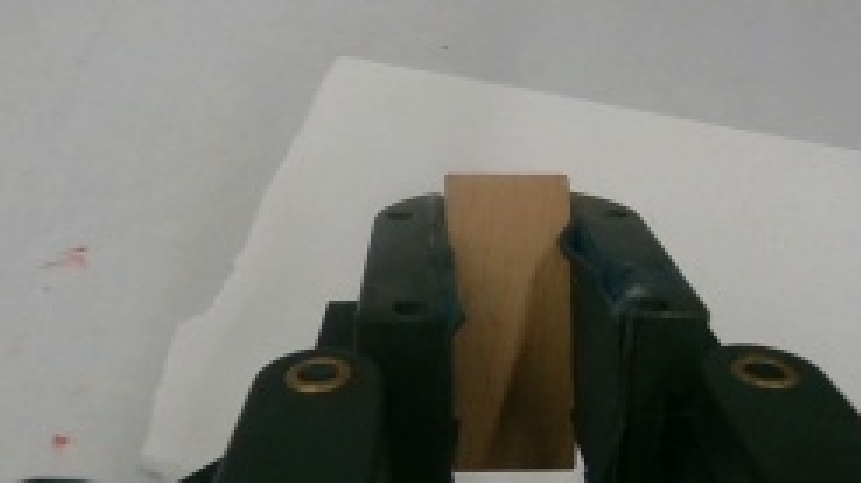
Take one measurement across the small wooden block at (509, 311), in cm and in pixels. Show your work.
Real size: about 3.9 cm
Opposite edges: (509, 176), (509, 470)
Size in pixels = 470 - 176 = 294 px
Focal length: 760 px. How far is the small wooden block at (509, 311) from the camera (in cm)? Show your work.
Depth = focal length * real size / size in pixels = 760 * 3.9 / 294 = 10.1 cm
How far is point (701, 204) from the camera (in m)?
0.17
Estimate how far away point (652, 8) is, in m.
0.19
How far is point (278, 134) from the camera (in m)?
0.18
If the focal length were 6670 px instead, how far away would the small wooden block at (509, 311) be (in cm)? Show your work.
Depth = focal length * real size / size in pixels = 6670 * 3.9 / 294 = 88.5 cm
